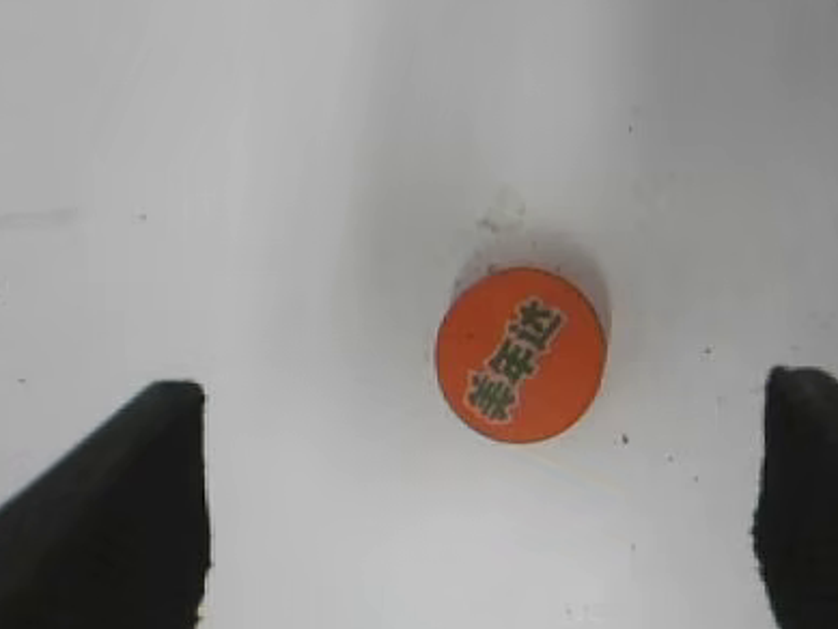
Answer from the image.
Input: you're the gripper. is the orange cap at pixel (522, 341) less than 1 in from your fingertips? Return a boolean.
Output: False
